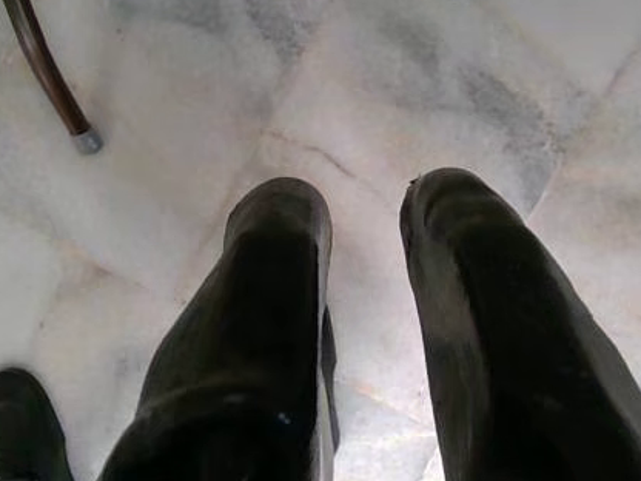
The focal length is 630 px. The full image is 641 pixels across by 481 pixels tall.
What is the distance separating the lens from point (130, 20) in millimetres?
661

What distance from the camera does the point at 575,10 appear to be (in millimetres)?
644

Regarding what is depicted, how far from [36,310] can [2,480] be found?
16.9 centimetres

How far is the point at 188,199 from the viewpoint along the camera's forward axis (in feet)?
2.163

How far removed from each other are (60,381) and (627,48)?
2.244 feet

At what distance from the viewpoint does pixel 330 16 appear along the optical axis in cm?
65.4

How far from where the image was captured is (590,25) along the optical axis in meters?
0.644

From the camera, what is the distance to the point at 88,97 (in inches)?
26.01

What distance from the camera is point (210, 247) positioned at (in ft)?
2.162

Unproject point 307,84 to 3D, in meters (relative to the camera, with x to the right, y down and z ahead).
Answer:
(-0.015, -0.160, 0.654)

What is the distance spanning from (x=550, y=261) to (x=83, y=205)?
0.627m

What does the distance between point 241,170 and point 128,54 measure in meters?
0.165

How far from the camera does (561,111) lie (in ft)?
2.121

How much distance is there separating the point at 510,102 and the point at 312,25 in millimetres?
219

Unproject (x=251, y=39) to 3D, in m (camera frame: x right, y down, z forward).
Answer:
(-0.071, -0.205, 0.657)

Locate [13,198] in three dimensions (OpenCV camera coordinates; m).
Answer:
(-0.318, -0.043, 0.665)

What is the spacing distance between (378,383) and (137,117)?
14.61 inches

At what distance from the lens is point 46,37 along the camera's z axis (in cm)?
66.0
